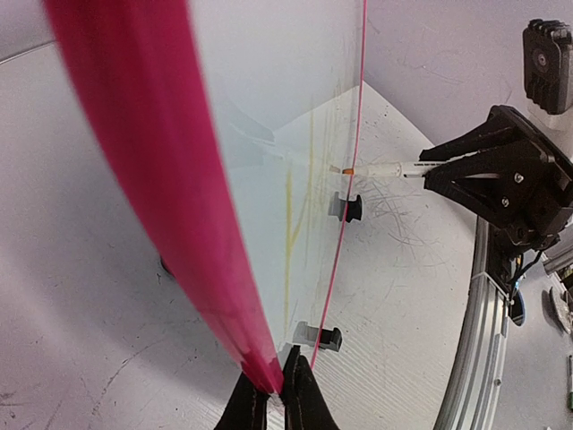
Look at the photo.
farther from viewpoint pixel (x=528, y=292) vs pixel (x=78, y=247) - Pixel (x=528, y=292).
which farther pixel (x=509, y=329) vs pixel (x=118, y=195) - Pixel (x=509, y=329).
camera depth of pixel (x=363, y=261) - 0.341 m.
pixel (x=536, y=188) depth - 0.150 m.
